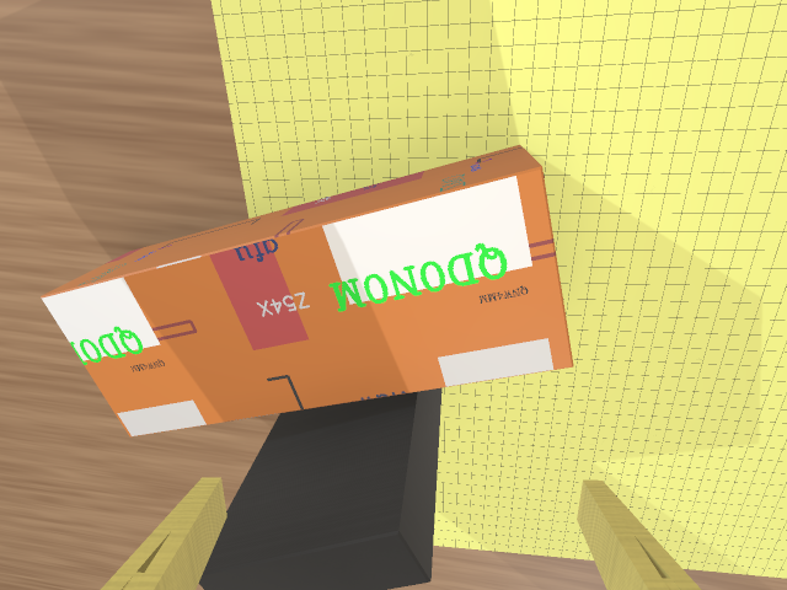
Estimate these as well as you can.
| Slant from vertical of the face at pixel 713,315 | 90° |
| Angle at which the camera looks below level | 64° |
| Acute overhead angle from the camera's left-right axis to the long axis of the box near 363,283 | 16° |
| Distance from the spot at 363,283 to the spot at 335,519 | 9 cm |
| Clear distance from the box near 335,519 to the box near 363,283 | 1 cm |
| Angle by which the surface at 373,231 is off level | 0° |
